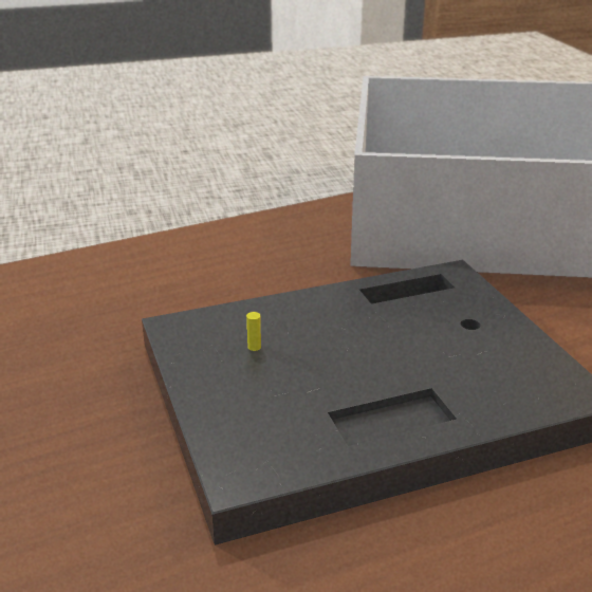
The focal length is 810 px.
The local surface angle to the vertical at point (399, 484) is 0°.
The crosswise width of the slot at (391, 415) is 2 cm.
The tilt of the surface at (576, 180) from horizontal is 90°.
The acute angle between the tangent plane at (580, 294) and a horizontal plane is 0°.
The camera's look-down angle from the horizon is 31°.
